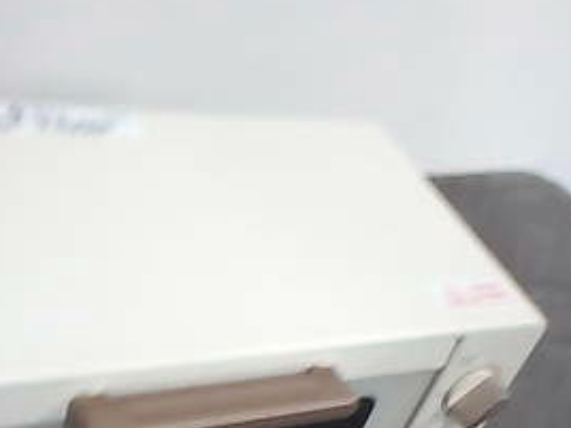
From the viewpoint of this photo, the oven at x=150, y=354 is 416 mm away.
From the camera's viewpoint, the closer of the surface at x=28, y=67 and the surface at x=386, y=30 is the surface at x=28, y=67.
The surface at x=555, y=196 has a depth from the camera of 1134 mm.
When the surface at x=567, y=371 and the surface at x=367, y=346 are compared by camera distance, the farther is the surface at x=567, y=371.
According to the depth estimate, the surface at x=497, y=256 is 983 mm from the camera.
